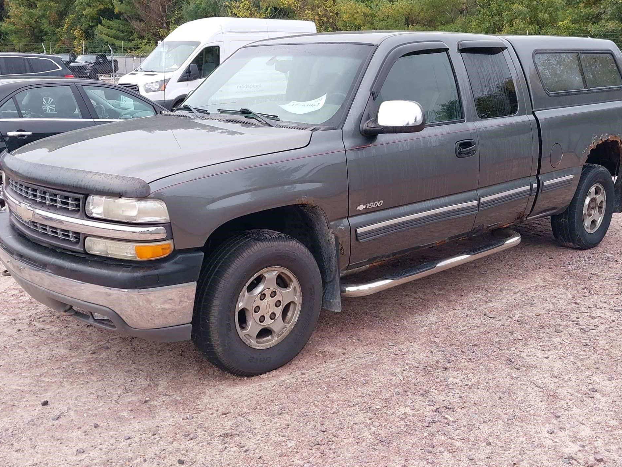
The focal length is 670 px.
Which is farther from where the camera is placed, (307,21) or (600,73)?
(307,21)

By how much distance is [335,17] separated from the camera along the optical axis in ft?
98.9

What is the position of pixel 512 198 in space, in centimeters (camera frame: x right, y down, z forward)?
(157, -27, 524)

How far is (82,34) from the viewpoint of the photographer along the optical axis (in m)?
55.2

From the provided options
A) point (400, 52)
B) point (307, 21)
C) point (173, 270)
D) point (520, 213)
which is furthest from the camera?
point (307, 21)

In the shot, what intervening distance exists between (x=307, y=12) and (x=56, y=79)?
2476 centimetres

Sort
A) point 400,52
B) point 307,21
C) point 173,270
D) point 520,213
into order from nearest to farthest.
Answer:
point 173,270
point 400,52
point 520,213
point 307,21

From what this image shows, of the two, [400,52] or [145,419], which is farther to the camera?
[400,52]

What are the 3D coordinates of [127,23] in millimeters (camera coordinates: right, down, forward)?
(-14180, -16186, 51048)

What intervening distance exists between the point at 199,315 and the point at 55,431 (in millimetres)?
911

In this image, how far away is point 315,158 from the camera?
3916mm

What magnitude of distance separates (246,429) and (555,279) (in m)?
3.38

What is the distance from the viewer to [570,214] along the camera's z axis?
20.5 feet

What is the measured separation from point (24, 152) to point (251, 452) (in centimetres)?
236

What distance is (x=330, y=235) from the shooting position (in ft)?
13.4

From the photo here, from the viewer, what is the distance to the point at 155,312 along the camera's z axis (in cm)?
343

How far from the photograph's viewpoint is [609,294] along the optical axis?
5379 millimetres

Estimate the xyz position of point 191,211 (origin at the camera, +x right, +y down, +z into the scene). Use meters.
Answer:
(-0.61, -0.11, 3.41)

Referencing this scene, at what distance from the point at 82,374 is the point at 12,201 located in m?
1.13

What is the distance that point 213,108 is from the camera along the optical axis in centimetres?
476

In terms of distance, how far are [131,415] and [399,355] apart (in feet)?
5.53

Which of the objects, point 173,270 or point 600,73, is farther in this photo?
point 600,73

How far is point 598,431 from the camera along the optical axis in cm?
345
